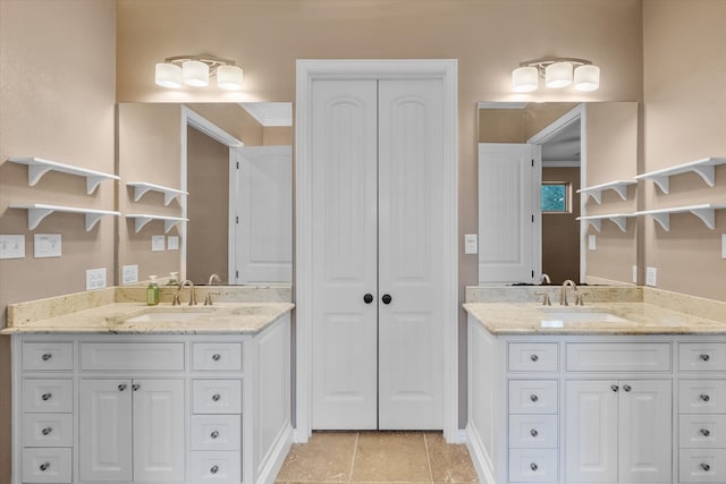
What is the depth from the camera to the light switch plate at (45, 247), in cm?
213.1
